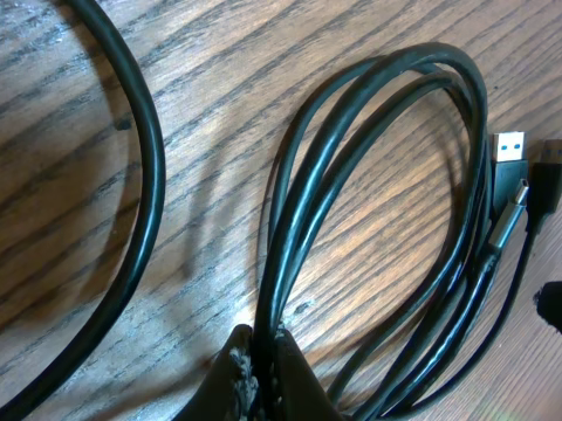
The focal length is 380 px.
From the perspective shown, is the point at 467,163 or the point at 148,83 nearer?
the point at 148,83

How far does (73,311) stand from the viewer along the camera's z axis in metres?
0.09

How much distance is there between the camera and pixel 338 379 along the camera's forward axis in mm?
153

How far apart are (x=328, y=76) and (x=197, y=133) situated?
47mm

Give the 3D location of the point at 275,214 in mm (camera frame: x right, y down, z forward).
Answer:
(-2, 1, 117)

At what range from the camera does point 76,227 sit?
0.297ft

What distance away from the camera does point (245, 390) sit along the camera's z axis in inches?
2.56

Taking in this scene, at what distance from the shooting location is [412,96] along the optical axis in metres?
0.13

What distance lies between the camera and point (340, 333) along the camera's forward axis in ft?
0.49

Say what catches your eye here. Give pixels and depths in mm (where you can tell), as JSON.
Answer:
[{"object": "cables", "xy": [279, 253]}, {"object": "blue-tongued plug", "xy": [508, 149], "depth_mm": 177}, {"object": "thicker black cord", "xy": [146, 176]}, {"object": "small metal plug", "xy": [555, 157], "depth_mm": 195}]

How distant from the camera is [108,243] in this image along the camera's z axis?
9.5cm

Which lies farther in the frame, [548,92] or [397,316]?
[548,92]

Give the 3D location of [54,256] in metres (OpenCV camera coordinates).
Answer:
(-0.055, 0.011, 0.089)

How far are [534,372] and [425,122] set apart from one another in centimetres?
22.1

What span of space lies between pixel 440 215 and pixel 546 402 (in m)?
0.23

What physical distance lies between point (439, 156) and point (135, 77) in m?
0.12

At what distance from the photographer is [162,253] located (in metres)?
0.10

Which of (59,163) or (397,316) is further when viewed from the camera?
(397,316)
